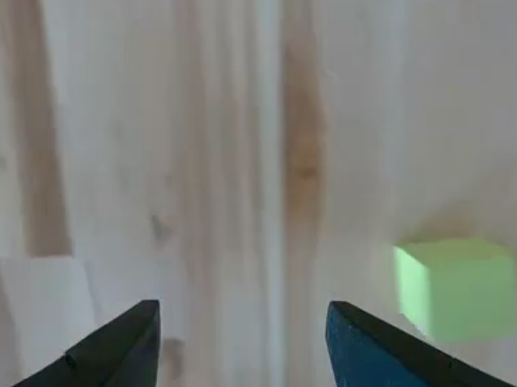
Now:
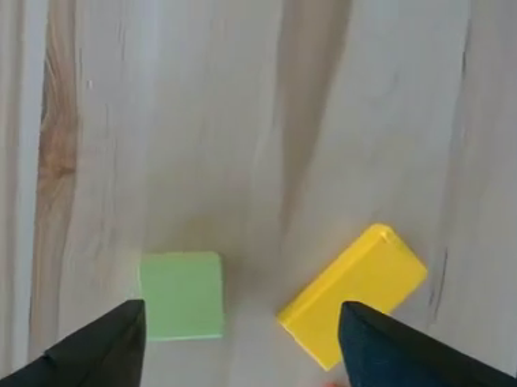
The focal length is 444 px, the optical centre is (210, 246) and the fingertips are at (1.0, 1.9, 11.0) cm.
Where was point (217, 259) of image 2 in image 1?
[503, 249]
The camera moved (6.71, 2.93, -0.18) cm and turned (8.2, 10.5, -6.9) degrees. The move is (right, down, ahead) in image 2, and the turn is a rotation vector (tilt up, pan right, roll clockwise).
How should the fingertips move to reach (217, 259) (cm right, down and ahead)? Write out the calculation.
Match in image 1: (503, 249)
Lens distortion: small
With the camera's turn undone = (503, 249) rotated by (-8.2, -10.5, 6.9) degrees = (395, 338)
Disparity in x = 395 − 217 = 178 px
Pixels from centre = 395 − 210 = 185 px
Depth = (focal length × move right − pixels from centre × move ahead) ÷ disparity = (444 × 6.71 − 185 × (-0.18)) ÷ 178 = (2979.24 − (-33.3)) ÷ 178 = 3012.54 ÷ 178 = 16.9 cm
Right of the camera = (x − centre x) × depth ÷ focal length = (217 − 210) × 16.9 ÷ 444 = 0.3 cm
Down from the camera = (y − centre y) × depth ÷ focal length = (259 − 246) × 16.9 ÷ 444 = 0.5 cm
Offset = (right, down, depth) − fingertips = (0.3, 0.5, 16.9) − (1.0, 1.9, 11.0) = (-0.7, -1.4, 5.9) cm
Between the fingers? no
